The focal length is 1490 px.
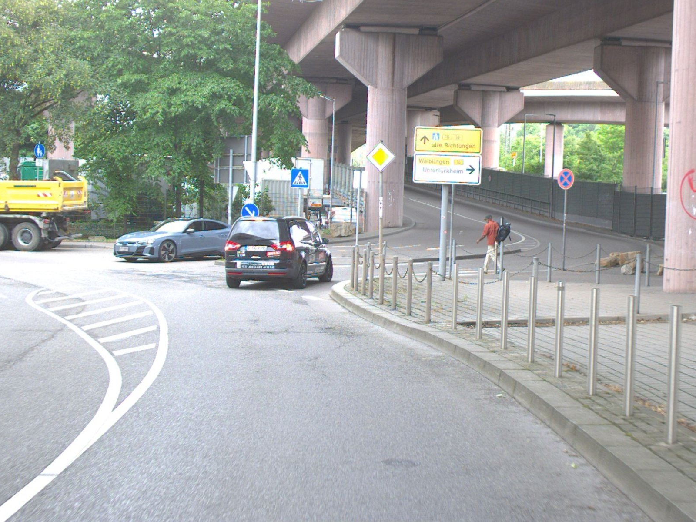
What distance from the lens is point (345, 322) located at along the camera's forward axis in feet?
80.8

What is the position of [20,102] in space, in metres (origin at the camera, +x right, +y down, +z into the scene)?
(-13.41, -6.43, 61.15)

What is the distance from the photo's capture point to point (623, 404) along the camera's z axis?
40.0ft

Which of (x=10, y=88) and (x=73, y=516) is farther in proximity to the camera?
(x=10, y=88)

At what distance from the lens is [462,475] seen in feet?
31.6

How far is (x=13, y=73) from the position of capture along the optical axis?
2363 inches

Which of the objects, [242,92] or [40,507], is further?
[242,92]

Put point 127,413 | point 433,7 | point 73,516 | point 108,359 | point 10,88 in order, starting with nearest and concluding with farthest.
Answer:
point 73,516
point 127,413
point 108,359
point 10,88
point 433,7

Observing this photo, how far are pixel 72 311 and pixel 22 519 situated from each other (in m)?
18.6

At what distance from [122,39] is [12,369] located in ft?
165

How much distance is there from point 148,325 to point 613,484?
1441cm

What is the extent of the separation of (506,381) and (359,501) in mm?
6589

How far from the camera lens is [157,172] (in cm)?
7219

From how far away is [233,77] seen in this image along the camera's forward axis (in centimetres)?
6122

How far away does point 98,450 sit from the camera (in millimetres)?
10414

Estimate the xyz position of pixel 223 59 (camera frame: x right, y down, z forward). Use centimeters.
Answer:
(-573, -918, 6844)

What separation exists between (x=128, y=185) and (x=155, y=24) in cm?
709

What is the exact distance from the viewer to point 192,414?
1254 cm

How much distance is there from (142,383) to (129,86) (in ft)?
159

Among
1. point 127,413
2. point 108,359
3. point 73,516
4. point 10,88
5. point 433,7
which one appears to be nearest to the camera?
point 73,516

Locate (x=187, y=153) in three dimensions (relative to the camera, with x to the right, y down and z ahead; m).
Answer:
(-6.62, -4.40, 61.57)

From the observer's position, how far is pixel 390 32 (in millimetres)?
75191
